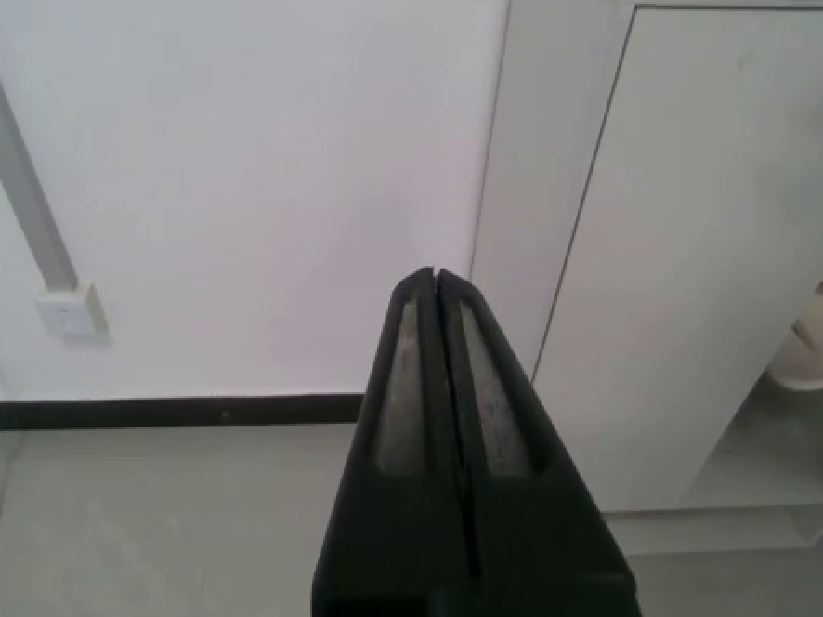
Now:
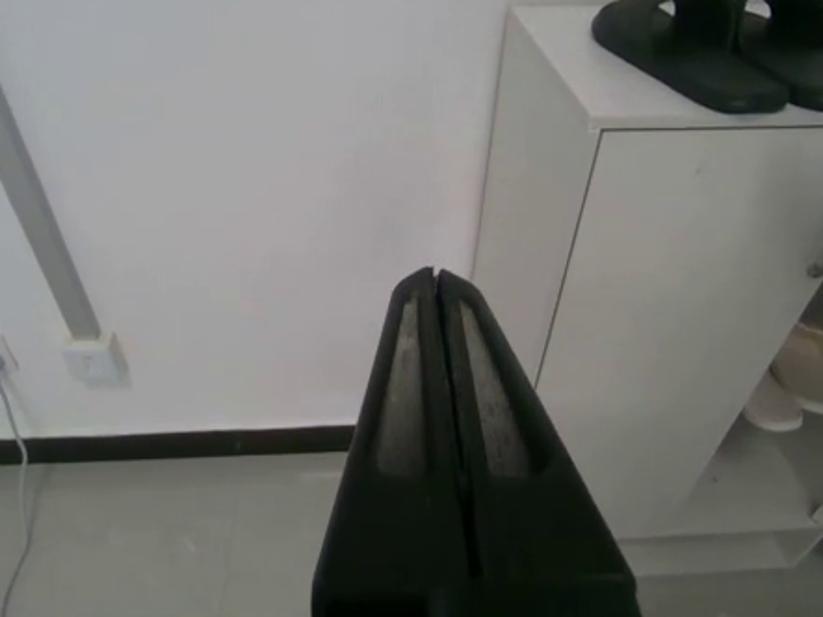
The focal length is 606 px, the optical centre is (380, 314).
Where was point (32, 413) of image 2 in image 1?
[5, 373]
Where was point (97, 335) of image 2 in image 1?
[74, 286]
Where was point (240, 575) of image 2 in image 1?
[224, 549]
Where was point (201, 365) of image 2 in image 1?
[186, 323]
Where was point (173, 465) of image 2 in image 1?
[156, 434]
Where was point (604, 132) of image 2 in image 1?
[638, 10]
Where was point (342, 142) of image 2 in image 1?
[340, 70]
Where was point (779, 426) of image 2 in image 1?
[805, 385]
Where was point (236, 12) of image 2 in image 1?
out of view
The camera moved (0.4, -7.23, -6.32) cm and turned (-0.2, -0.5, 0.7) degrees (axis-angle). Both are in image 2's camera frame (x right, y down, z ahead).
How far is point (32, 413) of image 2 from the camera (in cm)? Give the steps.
Match in image 1: (5, 373)
Lens distortion: small
Without the rotation = (5, 373) rotated by (0.2, 0.5, -0.7) degrees = (13, 375)
Shift in y = 375 - 413 = -38 px
Pixels from centre = 375 - 314 = 61 px
Depth = (focal length * move down - pixels from centre * move ahead) / shift = (606 * (-7.23) - 61 * (-6.32)) / (-38) = (-4381.38 - (-385.52)) / (-38) = -3995.86 / (-38) = 105.2 cm
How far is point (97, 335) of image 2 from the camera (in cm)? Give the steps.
Match in image 1: (74, 286)
Lens distortion: small
Without the rotation = (74, 286) rotated by (0.2, 0.5, -0.7) degrees = (80, 288)
Shift in y = 288 - 335 = -47 px
Pixels from centre = 288 - 314 = -26 px
Depth = (focal length * move down - pixels from centre * move ahead) / shift = (606 * (-7.23) - (-26) * (-6.32)) / (-47) = (-4381.38 - 164.32) / (-47) = -4545.7 / (-47) = 96.7 cm
